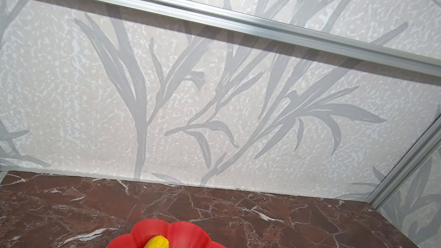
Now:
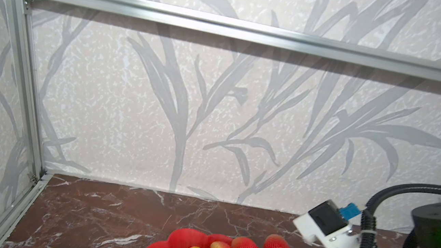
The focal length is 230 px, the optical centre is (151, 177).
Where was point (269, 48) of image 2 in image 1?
[223, 31]
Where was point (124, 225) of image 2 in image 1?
[87, 220]
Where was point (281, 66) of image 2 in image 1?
[235, 49]
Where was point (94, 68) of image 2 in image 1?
[40, 53]
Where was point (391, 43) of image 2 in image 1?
[334, 25]
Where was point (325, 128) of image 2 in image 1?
[278, 109]
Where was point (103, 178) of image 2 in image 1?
[64, 171]
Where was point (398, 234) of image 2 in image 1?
[340, 201]
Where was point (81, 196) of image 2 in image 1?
[40, 193]
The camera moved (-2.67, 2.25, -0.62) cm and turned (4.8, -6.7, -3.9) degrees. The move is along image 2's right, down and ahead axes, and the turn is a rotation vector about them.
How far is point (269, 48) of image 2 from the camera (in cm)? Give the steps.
Same point in image 1: (223, 31)
Lens distortion: small, but non-square pixels can throw off triangulation
Depth by eye ≈ 49.8 cm
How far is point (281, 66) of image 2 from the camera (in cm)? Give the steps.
Same point in image 1: (235, 49)
Lens distortion: small, but non-square pixels can throw off triangulation
Depth by eye ≈ 51.4 cm
